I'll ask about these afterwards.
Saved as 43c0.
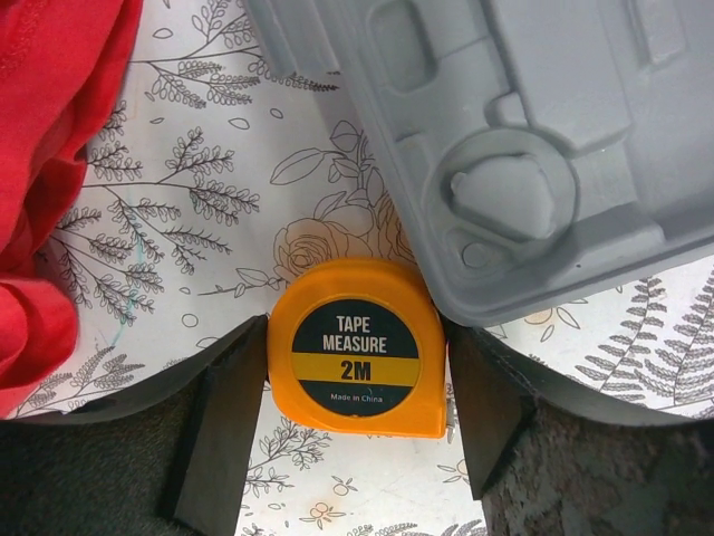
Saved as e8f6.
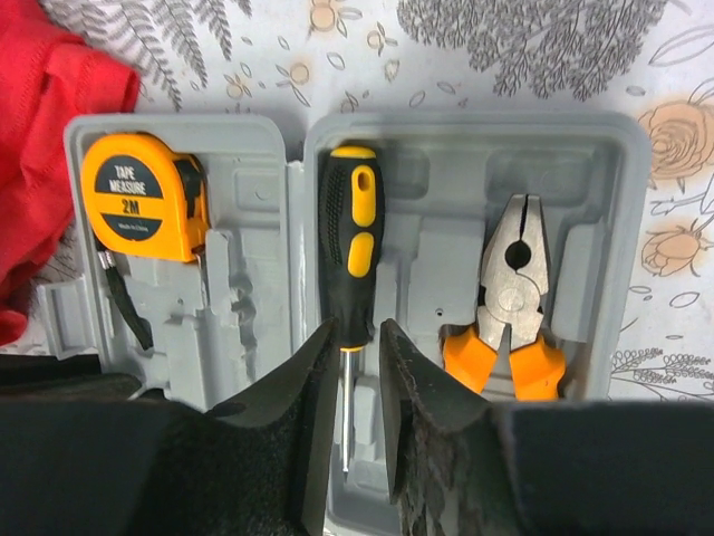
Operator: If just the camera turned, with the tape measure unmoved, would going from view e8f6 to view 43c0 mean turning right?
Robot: No.
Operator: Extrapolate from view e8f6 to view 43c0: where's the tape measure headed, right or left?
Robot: Right.
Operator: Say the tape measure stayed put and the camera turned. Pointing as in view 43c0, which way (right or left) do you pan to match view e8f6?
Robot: Right.
